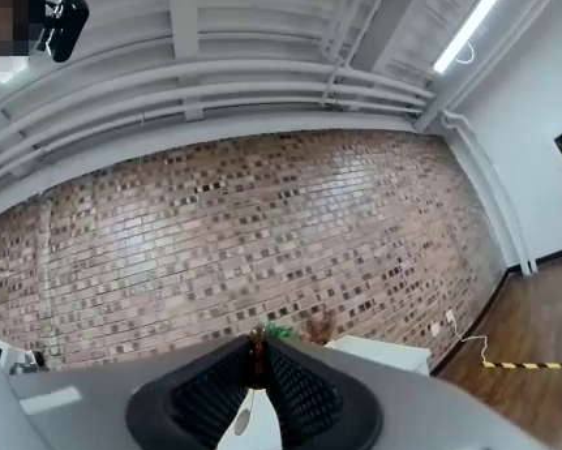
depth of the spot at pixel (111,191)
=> Roughly 41.7 in.
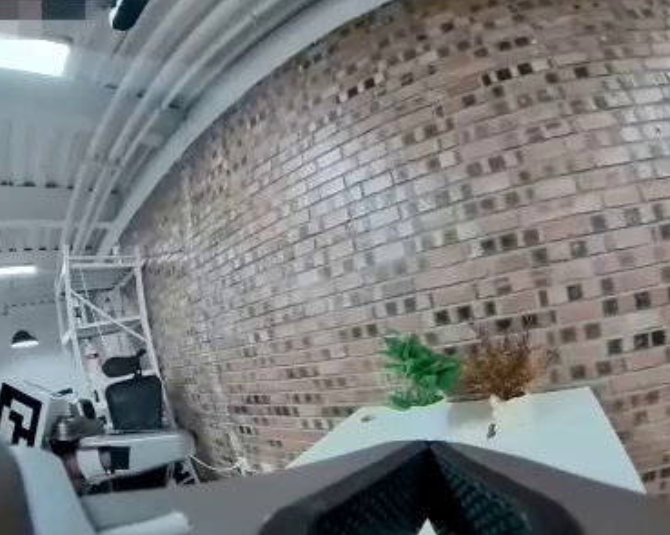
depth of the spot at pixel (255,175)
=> Roughly 51.9 in.
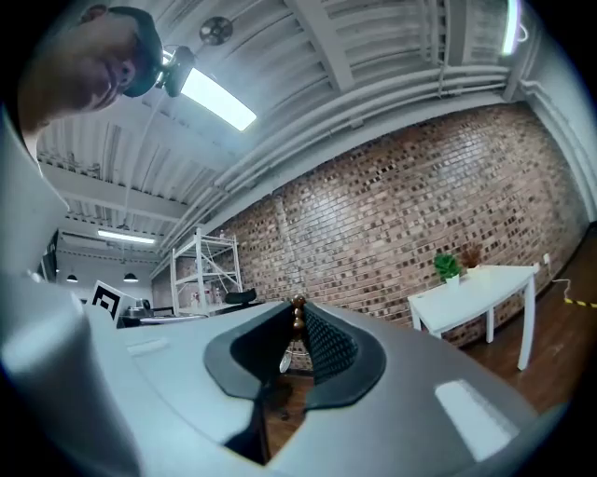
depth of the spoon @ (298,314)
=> Roughly 4.0 in.
